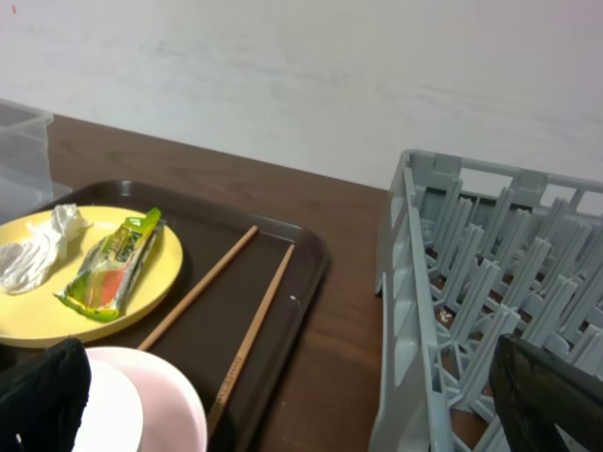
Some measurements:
* **depth at the yellow plate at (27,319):** 30.8 centimeters
* **gripper approach distance the green-and-orange wrapper:** 20.6 centimeters
* **the yellow plate lateral offset from the gripper axis:** left: 19.5 centimeters
